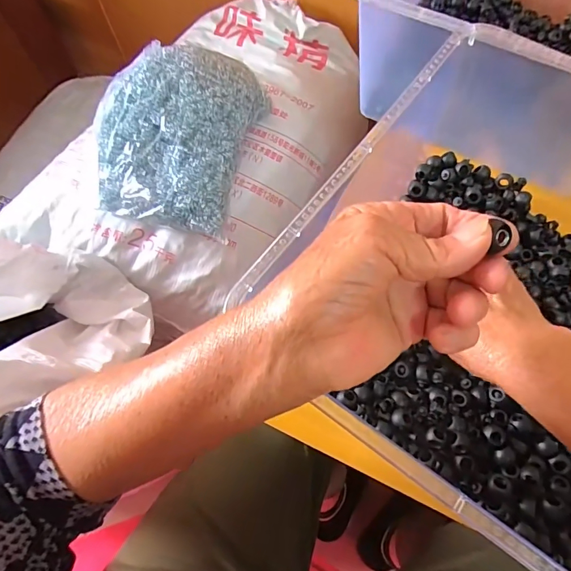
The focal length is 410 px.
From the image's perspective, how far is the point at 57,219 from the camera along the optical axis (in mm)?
508

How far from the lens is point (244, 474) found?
1.351ft

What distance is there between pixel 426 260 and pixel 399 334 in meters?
0.046

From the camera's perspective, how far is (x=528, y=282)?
35.5 centimetres

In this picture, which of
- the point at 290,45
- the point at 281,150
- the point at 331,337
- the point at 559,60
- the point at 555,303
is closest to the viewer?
the point at 331,337

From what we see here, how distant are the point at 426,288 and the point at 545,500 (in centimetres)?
19.2

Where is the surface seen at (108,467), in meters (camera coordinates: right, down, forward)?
(-0.092, 0.094, 0.214)

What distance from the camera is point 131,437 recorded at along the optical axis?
20.4 centimetres

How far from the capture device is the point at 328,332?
173 millimetres

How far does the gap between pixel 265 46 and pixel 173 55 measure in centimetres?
19.5

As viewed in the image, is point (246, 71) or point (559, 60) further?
point (246, 71)

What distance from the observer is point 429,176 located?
38.8cm

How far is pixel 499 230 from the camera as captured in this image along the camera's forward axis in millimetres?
183

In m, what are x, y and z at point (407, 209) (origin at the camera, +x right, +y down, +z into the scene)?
(0.061, -0.038, 0.208)

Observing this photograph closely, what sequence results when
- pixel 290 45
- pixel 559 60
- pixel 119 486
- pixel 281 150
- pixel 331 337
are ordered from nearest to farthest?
pixel 331 337
pixel 119 486
pixel 559 60
pixel 281 150
pixel 290 45

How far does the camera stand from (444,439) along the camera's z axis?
12.07 inches

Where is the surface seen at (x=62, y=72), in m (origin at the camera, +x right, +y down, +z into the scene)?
(-0.594, -0.569, 1.102)

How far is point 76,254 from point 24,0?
2.733ft

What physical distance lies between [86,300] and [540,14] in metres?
0.658

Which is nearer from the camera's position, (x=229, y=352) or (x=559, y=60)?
(x=229, y=352)

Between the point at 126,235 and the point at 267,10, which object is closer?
the point at 126,235

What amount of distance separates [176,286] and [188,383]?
327 mm

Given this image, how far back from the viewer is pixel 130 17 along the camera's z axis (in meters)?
0.968
